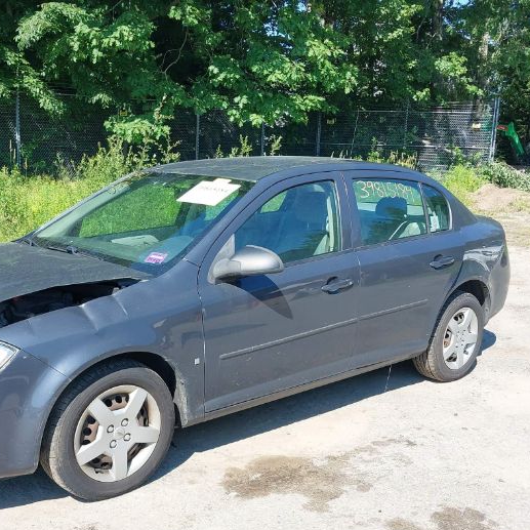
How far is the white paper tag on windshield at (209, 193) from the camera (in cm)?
470.7
